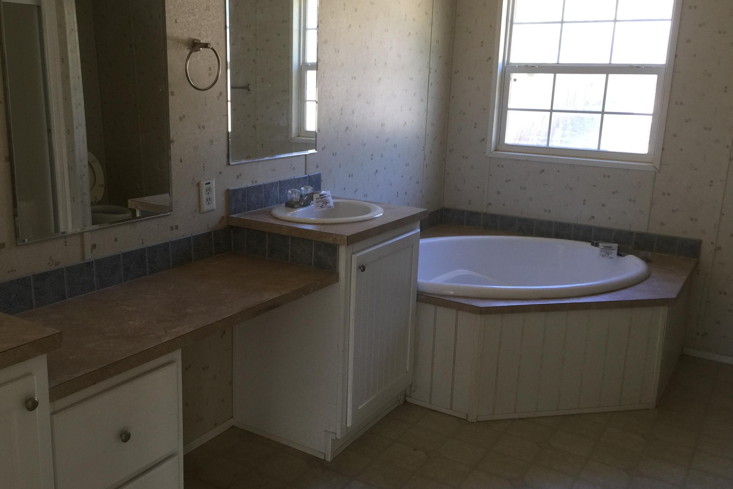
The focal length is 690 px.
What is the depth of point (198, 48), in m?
2.35
